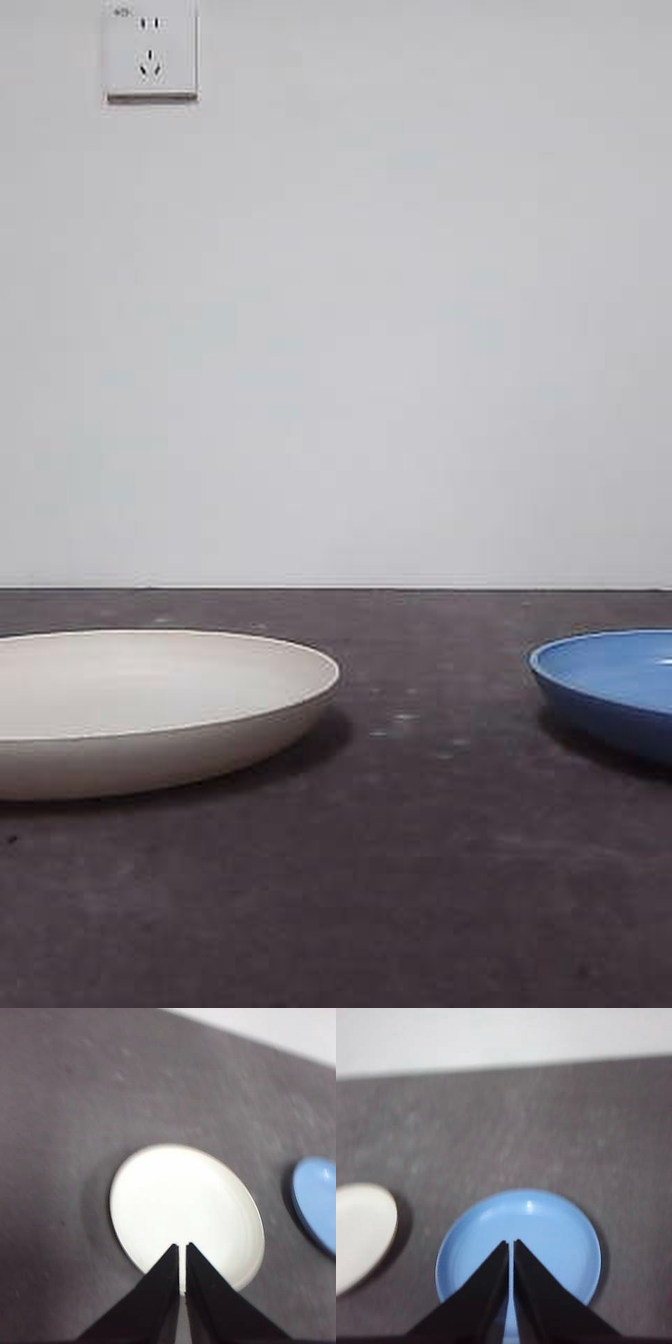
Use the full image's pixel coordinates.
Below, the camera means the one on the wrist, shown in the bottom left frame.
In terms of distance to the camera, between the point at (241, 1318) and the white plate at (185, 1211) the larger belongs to the white plate at (185, 1211).
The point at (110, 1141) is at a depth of 430 mm.
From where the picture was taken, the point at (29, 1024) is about 494 mm away.
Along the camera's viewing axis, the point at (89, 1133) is 422 mm out.
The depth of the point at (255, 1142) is 557 mm.
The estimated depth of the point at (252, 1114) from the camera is 603 mm.
